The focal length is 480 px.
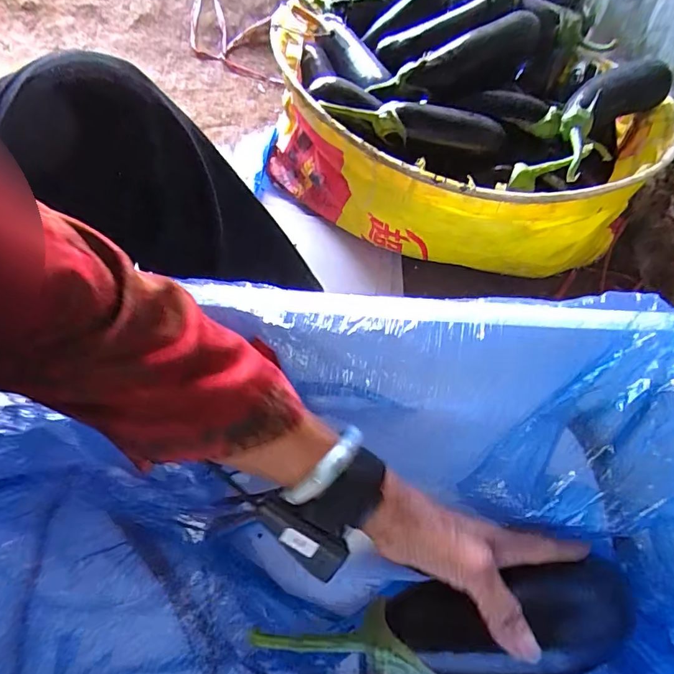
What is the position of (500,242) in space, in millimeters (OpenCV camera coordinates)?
(221, -129, 651)

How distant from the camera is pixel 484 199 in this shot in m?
0.59

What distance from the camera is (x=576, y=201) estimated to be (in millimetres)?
590

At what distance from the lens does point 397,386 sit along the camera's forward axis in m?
0.34

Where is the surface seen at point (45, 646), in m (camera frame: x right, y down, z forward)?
(-0.230, 0.244, 0.383)

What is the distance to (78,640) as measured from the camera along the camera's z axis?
389mm

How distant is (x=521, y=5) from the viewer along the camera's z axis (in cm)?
75.8

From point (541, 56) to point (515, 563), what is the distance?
780 millimetres

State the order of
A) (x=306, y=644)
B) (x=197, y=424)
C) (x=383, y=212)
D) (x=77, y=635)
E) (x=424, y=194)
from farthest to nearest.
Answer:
(x=383, y=212) > (x=424, y=194) > (x=77, y=635) > (x=306, y=644) > (x=197, y=424)

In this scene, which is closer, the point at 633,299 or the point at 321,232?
the point at 633,299

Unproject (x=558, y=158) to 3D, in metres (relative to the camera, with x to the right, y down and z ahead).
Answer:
(0.298, -0.241, 0.646)

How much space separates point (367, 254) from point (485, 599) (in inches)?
22.23

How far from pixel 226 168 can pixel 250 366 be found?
0.23m

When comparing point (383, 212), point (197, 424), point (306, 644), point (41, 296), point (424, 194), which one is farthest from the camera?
point (383, 212)

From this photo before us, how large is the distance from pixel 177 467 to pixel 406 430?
8.36 inches

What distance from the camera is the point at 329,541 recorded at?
331mm

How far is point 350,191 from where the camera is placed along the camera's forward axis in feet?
2.28

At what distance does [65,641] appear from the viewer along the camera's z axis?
387 millimetres

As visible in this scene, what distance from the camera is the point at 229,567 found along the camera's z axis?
0.43m

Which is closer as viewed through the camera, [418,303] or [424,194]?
[418,303]

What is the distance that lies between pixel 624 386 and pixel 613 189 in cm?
35.3

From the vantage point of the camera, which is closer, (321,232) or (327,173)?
(327,173)

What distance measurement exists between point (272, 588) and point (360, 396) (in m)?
0.21
